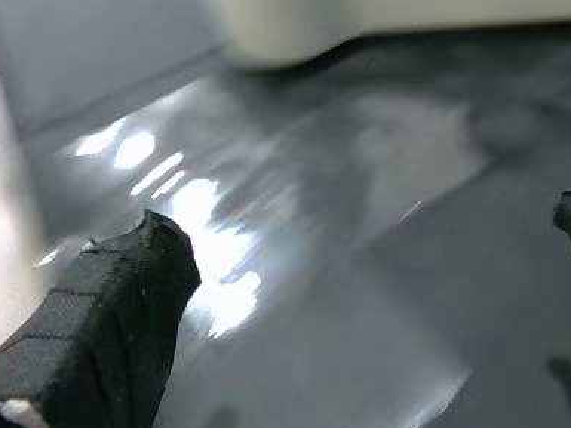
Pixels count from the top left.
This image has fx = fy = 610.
[request] Need the farther of the glossy black sheet located at (355,239) and the spot at (94,211) from the camera.
[reply] the spot at (94,211)
[request] Need the farther of the spot at (146,397) and the spot at (316,11) from the camera.
[reply] the spot at (316,11)
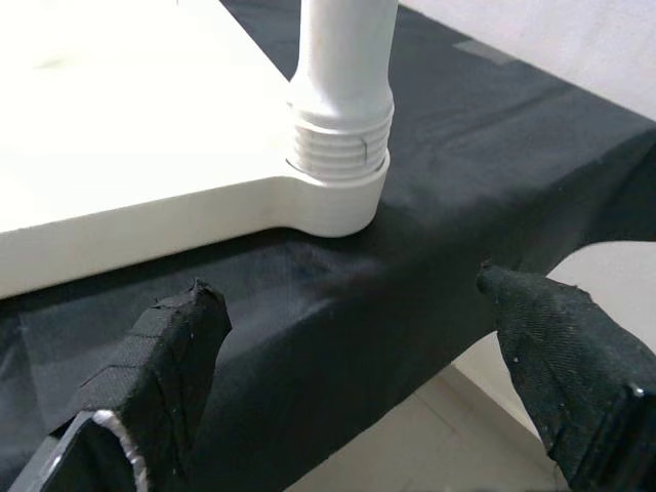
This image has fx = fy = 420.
[request] Need the farther of the spot at (290,166) and the spot at (573,36) from the camera.
[reply] the spot at (573,36)
[request] Need the farther of the socket located at (339,175) and the spot at (396,210) from the camera.
[reply] the spot at (396,210)
